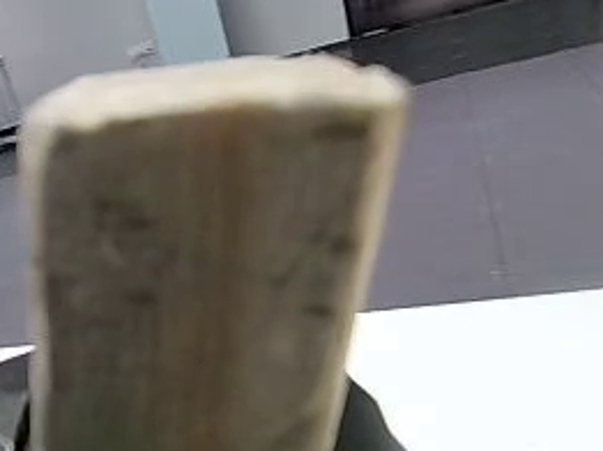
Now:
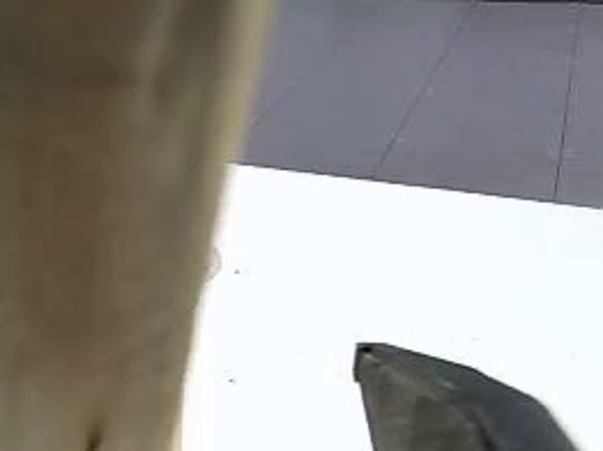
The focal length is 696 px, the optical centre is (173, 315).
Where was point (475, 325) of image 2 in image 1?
[444, 419]
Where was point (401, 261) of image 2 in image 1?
[369, 376]
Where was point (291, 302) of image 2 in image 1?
hidden
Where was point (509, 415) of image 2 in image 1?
on the gripper
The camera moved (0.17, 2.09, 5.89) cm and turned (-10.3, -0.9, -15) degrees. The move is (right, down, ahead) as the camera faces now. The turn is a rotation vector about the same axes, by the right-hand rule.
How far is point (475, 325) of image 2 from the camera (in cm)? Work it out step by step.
Same point in image 1: (444, 419)
Lens distortion: small
Corrected for the turn = (444, 419) rotated by (10.3, 0.9, 15) degrees = (432, 362)
Disparity in x = 432 - 475 = -43 px
Pixels from centre = 432 - 173 = 259 px
Depth = (focal length * move right - pixels from centre * move ahead) / disparity = (696 * 0.17 - 259 * 5.89) / (-43) = (118.32 - 1525.51) / (-43) = -1407.19 / (-43) = 32.7 cm
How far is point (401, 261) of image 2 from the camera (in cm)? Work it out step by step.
Same point in image 1: (369, 376)
Lens distortion: small
Corrected for the turn = (369, 376) rotated by (10.3, 0.9, 15) degrees = (373, 302)
Disparity in y = 302 - 261 = 41 px
Pixels from centre = 302 - 315 = -13 px
Depth = (focal length * move down - pixels from centre * move ahead) / disparity = (696 * 2.09 - (-13) * 5.89) / 41 = (1454.64 - (-76.57)) / 41 = 1531.21 / 41 = 37.3 cm
